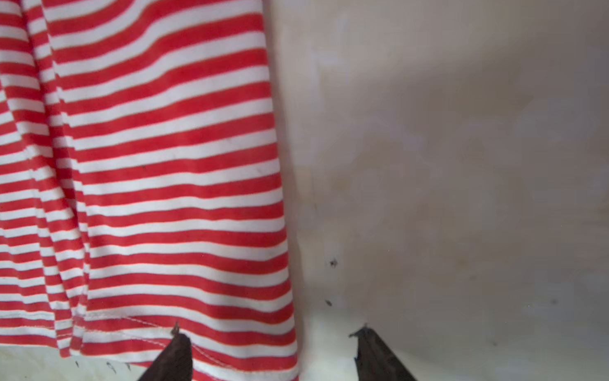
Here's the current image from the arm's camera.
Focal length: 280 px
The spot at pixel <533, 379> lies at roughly 9 centimetres from the camera.
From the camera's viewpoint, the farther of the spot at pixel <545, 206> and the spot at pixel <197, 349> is the spot at pixel <197, 349>.
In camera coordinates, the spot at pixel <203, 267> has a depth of 11 centimetres.
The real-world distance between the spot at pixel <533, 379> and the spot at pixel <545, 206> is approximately 5 centimetres.
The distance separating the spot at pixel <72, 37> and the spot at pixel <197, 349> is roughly 13 centimetres.
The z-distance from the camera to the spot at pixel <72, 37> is 10 centimetres.
